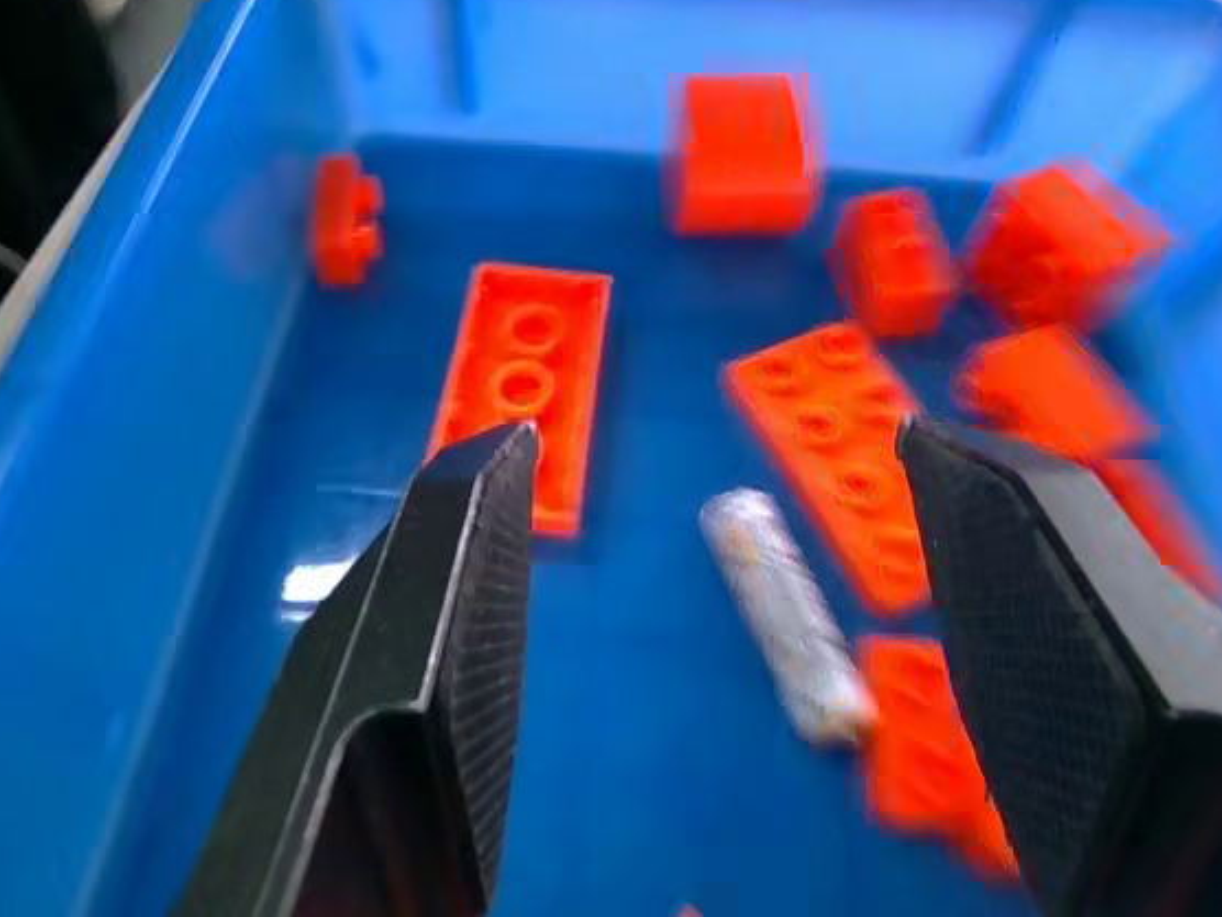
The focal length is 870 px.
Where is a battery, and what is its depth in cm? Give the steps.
Location: (825, 695)
Edge pixels: (730, 492), (846, 741)
Size in the image = √((846 − 730)² + (741 − 492)²) = 275 px
Real size ≈ 4.7 cm
Distance = focal length × real size / size in the image = 870 × 4.7 / 275 = 14.9 cm
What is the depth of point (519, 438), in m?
0.094
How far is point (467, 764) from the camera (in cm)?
6.4
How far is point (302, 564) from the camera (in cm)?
16.2
